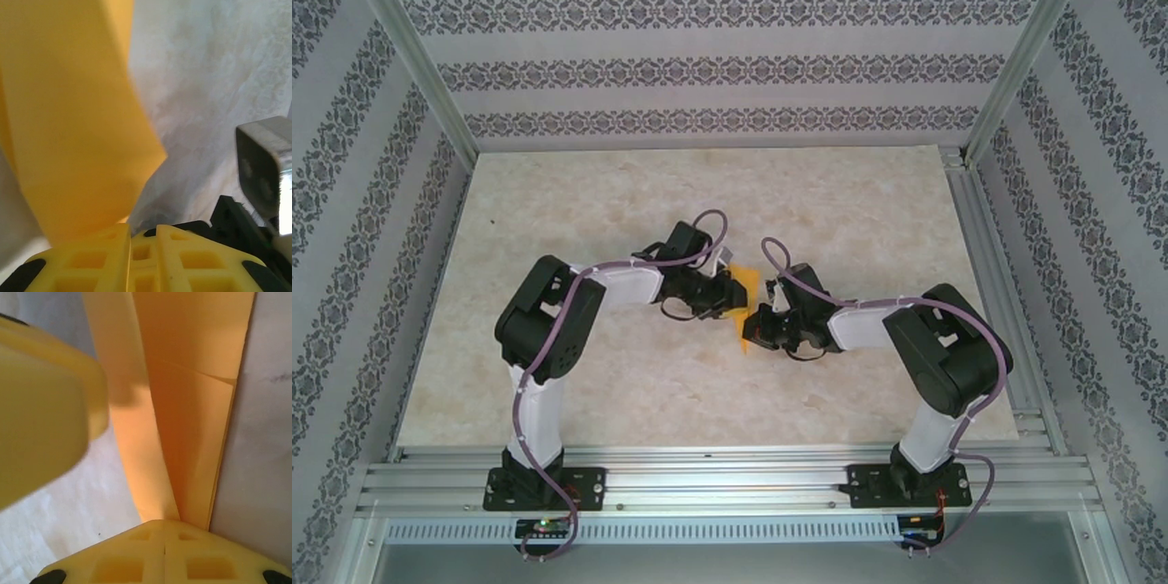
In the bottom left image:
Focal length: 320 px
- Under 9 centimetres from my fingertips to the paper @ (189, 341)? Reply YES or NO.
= YES
